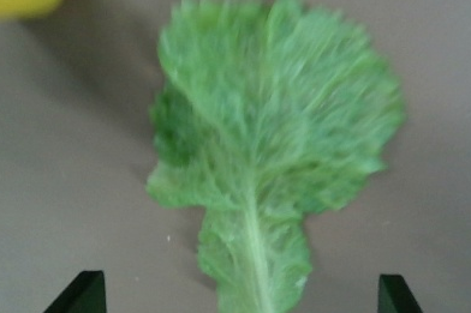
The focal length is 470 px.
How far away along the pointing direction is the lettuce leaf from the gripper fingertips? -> 4.7cm
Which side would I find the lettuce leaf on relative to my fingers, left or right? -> right
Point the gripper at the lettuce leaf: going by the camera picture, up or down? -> up
